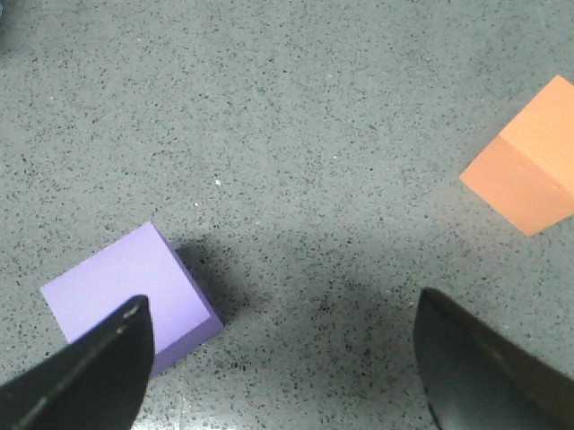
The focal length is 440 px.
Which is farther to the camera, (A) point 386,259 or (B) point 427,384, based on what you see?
(A) point 386,259

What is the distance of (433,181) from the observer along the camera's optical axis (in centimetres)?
30.7

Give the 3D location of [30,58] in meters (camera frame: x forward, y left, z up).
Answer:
(0.332, 0.189, 0.109)

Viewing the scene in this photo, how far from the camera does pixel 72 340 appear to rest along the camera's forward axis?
8.21 inches

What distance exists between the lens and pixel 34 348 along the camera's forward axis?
264mm

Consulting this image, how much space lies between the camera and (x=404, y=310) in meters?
0.28

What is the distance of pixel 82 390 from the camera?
0.254 ft

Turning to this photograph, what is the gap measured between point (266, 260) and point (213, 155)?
0.08 meters

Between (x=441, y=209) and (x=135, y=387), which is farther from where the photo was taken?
(x=441, y=209)

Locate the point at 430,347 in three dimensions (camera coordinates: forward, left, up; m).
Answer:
(0.105, -0.035, -0.034)

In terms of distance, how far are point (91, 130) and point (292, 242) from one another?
163 mm

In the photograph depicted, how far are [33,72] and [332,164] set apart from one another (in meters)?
0.23

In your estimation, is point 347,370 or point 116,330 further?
point 347,370

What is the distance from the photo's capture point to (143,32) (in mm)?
343

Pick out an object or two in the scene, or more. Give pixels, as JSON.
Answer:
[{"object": "purple foam cube", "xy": [125, 296]}]

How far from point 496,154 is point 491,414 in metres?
0.22

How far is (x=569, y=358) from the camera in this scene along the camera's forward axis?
0.885ft

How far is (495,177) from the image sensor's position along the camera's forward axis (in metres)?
0.28
